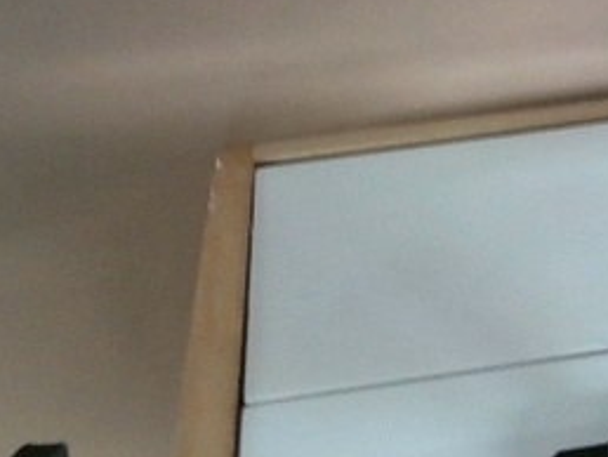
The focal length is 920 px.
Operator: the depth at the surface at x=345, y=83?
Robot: It's 10.9 inches away.
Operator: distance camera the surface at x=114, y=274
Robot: It's roughly 12.4 inches from the lens.
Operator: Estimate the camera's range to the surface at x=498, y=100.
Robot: I'd say 11.1 inches.
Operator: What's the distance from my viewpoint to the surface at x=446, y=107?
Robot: About 11.2 inches from the camera.
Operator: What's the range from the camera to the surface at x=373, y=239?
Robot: 9.9 inches, roughly.
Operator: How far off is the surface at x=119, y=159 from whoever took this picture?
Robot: Around 11.4 inches.
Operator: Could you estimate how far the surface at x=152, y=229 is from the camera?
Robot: Around 12.1 inches.
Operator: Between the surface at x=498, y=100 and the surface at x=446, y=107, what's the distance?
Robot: Roughly 0.7 inches in a straight line.
